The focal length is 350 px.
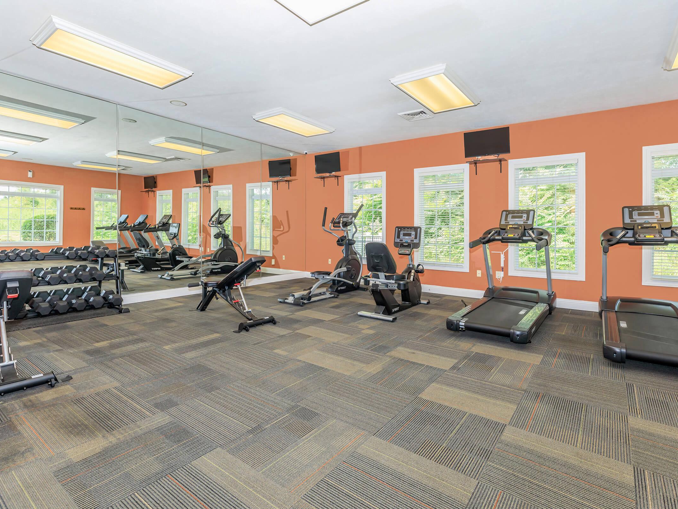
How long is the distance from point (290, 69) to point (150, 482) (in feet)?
12.2

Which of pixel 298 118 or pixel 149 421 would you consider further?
pixel 298 118

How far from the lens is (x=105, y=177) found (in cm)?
509

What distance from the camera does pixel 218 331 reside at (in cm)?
410

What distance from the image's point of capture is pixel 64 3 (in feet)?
9.09

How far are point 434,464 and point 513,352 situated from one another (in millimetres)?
2015

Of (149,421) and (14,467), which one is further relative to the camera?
(149,421)

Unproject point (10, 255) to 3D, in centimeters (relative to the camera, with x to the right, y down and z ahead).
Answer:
(-388, 2, 429)

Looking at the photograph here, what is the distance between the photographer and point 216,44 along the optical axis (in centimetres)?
331

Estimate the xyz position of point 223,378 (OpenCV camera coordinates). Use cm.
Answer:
(-92, 98, 284)

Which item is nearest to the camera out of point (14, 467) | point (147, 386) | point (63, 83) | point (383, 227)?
point (14, 467)

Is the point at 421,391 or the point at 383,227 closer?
the point at 421,391

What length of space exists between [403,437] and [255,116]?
15.6ft

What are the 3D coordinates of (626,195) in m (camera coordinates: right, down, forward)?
(3.94, -0.81, 4.74)

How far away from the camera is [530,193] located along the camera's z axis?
5.49 metres

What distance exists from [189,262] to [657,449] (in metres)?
6.48

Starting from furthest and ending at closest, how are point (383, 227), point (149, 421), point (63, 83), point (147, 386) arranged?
point (383, 227), point (63, 83), point (147, 386), point (149, 421)

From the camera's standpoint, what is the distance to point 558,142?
5206 mm

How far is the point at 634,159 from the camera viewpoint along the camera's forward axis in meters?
4.67

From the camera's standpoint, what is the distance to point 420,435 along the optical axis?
6.68ft

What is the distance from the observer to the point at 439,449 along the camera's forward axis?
1916 mm

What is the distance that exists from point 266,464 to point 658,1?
4.11 metres

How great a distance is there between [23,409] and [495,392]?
126 inches
